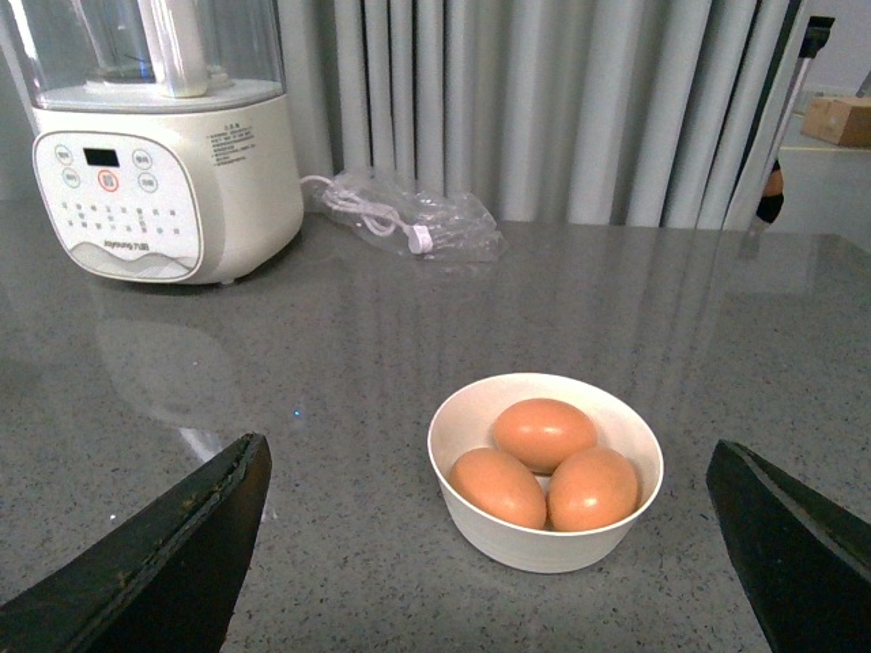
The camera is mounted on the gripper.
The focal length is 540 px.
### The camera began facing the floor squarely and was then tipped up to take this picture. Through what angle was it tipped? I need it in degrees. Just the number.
61

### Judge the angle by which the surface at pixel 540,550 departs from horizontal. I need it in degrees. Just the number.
76

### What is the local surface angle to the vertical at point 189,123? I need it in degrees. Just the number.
14

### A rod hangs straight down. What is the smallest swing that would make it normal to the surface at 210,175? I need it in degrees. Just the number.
86

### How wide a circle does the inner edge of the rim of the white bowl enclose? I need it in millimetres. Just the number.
107

